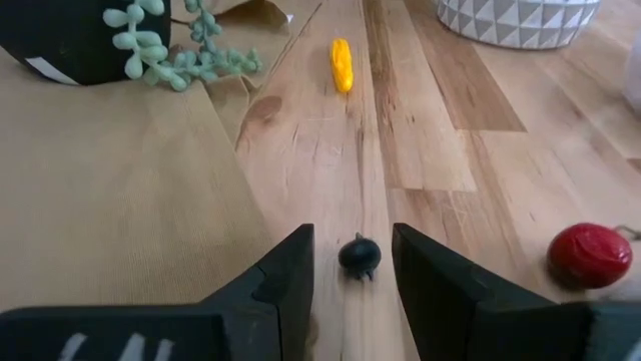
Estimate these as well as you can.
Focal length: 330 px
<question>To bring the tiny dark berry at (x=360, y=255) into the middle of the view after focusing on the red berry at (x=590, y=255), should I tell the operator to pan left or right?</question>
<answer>left</answer>
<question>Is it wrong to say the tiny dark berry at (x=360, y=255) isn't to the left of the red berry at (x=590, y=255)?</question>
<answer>yes</answer>
